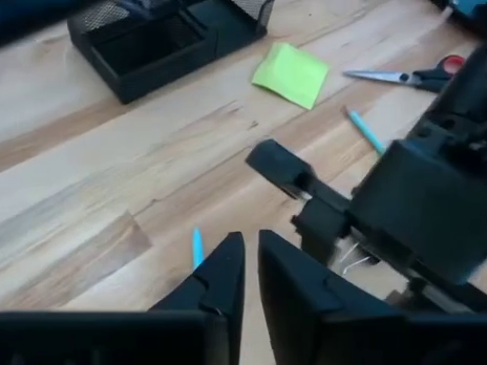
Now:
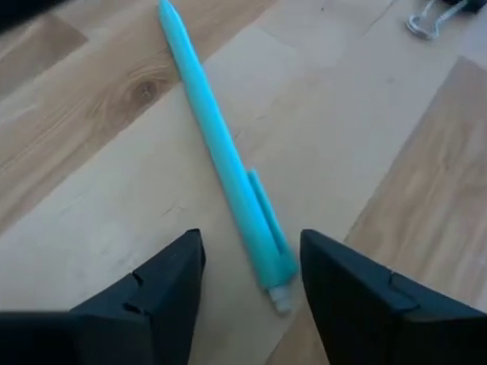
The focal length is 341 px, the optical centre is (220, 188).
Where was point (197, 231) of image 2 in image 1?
on the gripper
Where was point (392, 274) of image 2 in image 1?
on the gripper
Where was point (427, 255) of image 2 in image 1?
out of view
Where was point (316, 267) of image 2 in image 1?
on the gripper
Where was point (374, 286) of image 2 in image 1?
on the gripper
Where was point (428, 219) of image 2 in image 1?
out of view
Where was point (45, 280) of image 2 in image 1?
out of view
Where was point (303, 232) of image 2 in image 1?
on the gripper
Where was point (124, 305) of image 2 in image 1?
on the gripper
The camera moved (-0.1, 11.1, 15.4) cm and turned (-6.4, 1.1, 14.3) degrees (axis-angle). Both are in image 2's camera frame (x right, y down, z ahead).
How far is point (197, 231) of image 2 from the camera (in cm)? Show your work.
Same point in image 1: it moves with the camera, so can't triangulate
Estimated depth ≈ 10.1 cm
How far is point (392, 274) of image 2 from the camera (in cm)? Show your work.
Same point in image 1: it moves with the camera, so can't triangulate
Estimated depth ≈ 7.3 cm
